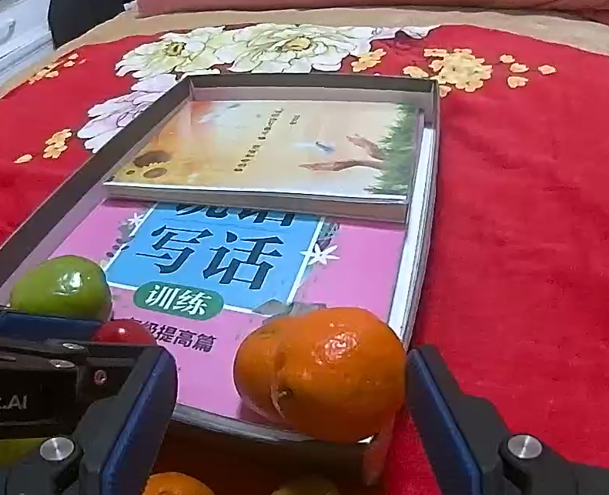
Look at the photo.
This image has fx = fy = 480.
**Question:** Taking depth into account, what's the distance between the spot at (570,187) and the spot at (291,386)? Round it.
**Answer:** ~23 centimeters

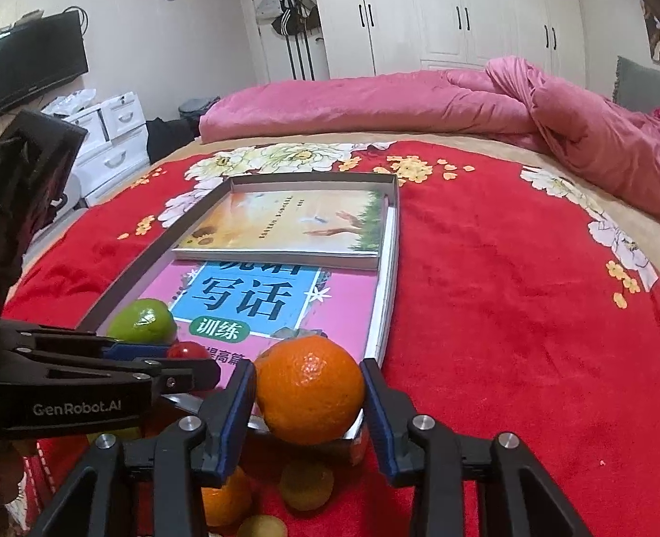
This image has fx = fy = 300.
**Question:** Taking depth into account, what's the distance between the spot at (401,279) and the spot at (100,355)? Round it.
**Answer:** ~21 centimeters

